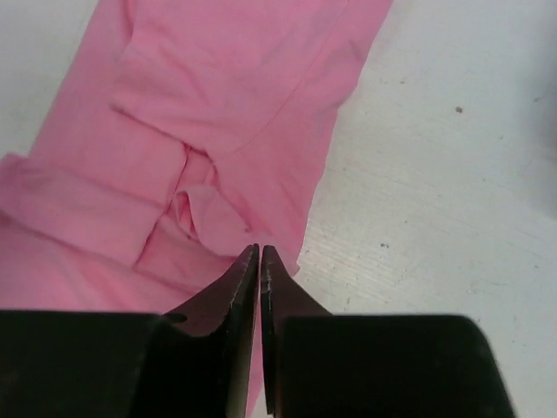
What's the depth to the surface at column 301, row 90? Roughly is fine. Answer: 30 cm
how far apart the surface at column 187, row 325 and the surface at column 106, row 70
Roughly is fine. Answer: 31 cm
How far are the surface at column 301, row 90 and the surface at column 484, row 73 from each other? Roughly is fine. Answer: 17 cm
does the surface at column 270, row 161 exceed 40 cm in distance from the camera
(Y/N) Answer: N
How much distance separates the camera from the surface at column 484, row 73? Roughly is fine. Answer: 32 cm
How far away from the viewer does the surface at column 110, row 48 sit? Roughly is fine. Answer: 31 cm
